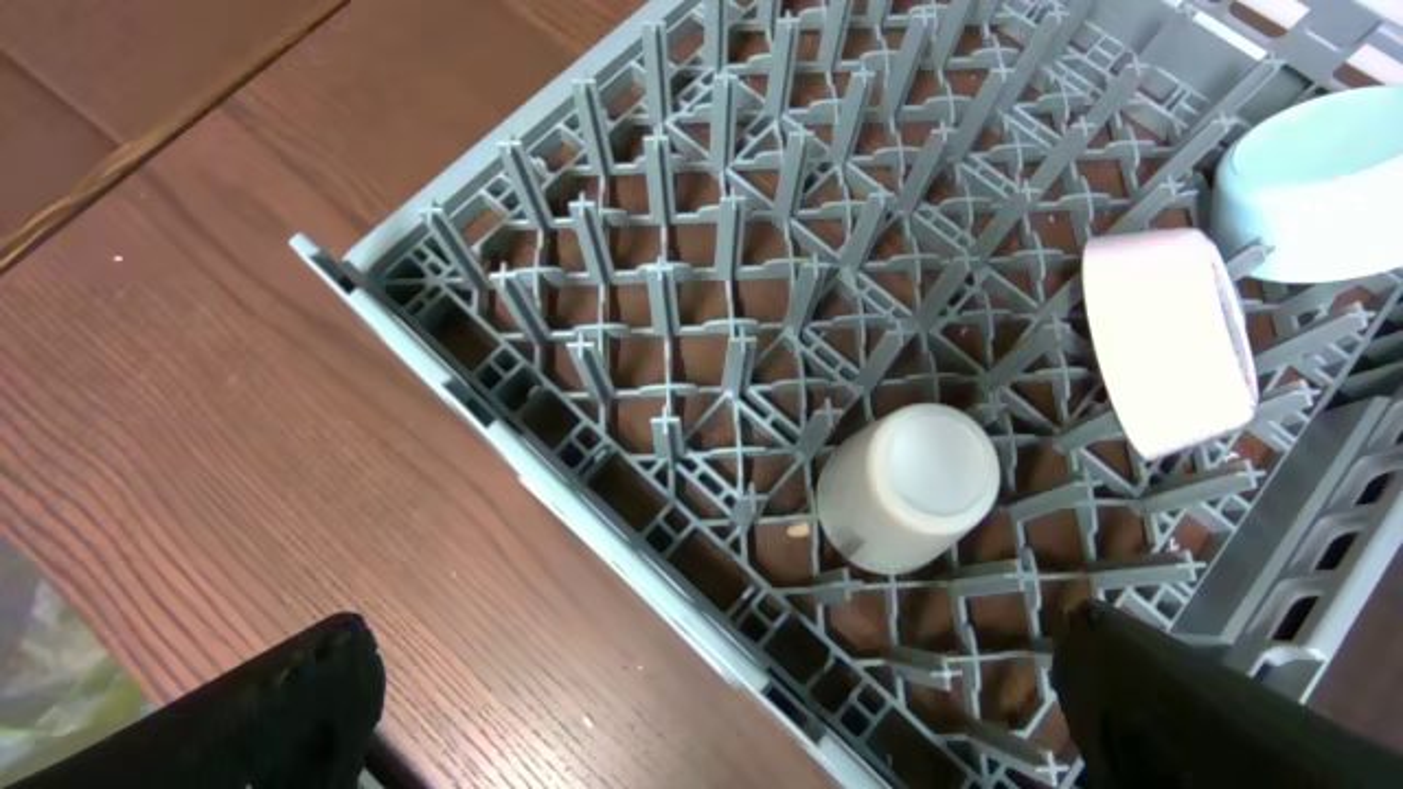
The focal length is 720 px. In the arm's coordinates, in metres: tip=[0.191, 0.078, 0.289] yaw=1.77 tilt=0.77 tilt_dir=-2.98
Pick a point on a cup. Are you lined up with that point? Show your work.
Cup: pixel (910, 487)
Where the gripper would land if lowered straight down: (689, 633)
Offset right in the picture ≈ 0.091 m
Offset up in the picture ≈ 0.057 m
Picture right, in the arm's axes = (cos(yaw), sin(yaw)) = (cos(1.77), sin(1.77)) = (-0.198, 0.980)
Picture up, in the arm's axes = (-sin(yaw), cos(yaw)) = (-0.980, -0.198)
Move = offset right × picture right + offset up × picture up = 0.091 × (-0.198, 0.980) + 0.057 × (-0.980, -0.198) = (-0.074, 0.078) m
Target = tip + move = (0.191, 0.078) + (-0.074, 0.078) = (0.117, 0.156) m
Distance to move = √((-0.074)² + 0.078²) = 0.108 m
Lined up (within 0.02 m)? 0.108 ≥ 0.02, so no
